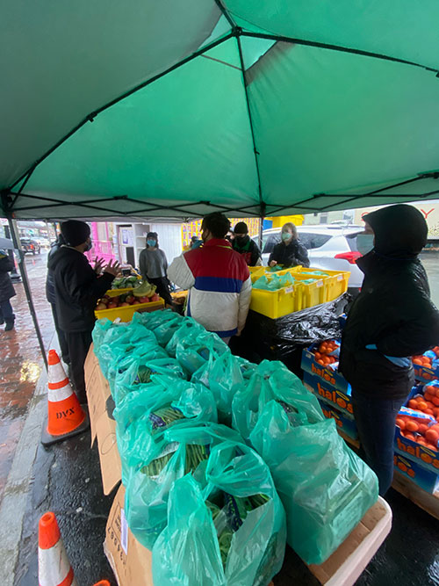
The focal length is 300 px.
1. Using depth, how far is the yellow plastic crate at <127, 308> from the person wearing face mask at <77, 295>?
0.43m.
2. How broad is the person wearing face mask at <77, 295>?
0.43m.
3. longest dimension the produce crate at <288, 298>
0.61m.
4. The length of the orange traffic cone at <61, 406> is what?
0.68m.
5. What is the true length of the yellow plastic crate at <127, 308>, not its size in pixels?
0.59m.
